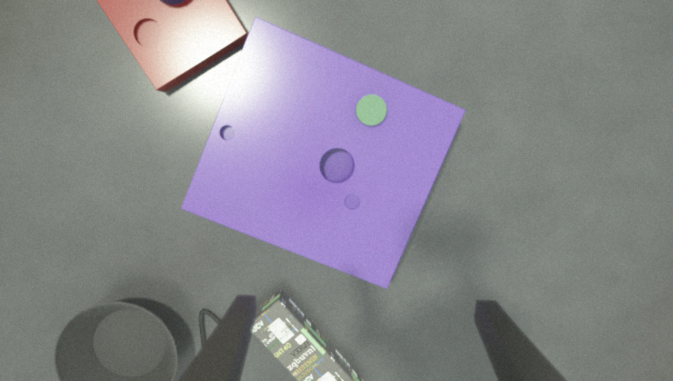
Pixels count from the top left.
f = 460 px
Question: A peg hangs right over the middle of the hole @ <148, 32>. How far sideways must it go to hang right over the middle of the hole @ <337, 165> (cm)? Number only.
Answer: 16.2

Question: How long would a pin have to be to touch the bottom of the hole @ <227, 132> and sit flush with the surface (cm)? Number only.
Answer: 0.8

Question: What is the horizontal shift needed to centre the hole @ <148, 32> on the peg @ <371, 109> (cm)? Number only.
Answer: 16.4

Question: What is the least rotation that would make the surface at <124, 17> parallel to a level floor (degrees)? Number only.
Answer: 0

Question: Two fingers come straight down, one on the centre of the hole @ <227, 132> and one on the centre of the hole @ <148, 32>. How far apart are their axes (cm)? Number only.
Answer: 9.2

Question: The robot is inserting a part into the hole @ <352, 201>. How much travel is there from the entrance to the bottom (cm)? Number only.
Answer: 0.3

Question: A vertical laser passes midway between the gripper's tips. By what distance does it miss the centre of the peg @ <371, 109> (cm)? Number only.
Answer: 7.0

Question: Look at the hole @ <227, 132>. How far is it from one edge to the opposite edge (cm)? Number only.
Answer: 1.0

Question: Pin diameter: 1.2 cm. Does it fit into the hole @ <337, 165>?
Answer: Yes.

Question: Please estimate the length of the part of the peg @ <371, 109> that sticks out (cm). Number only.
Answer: 0.8

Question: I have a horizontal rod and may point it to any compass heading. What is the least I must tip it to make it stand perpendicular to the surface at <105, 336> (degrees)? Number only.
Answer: 90

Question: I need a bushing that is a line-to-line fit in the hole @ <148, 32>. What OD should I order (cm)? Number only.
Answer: 2.0

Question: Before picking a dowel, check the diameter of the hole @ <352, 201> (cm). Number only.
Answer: 1.1

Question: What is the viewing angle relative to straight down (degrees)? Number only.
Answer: 8

